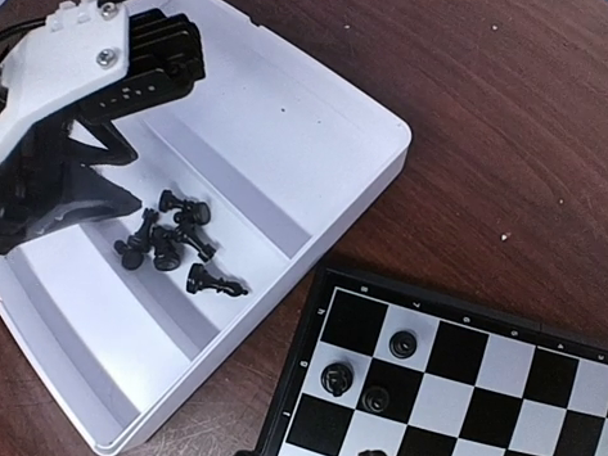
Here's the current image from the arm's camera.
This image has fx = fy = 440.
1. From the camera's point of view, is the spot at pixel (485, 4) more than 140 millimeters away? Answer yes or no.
yes
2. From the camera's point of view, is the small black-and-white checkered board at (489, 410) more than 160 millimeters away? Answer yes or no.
yes
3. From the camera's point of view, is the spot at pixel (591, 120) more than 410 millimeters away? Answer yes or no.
no
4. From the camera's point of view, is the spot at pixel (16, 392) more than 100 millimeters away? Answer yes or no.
yes
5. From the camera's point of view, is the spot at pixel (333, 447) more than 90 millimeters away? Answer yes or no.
yes
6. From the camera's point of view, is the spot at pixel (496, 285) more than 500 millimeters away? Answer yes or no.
no
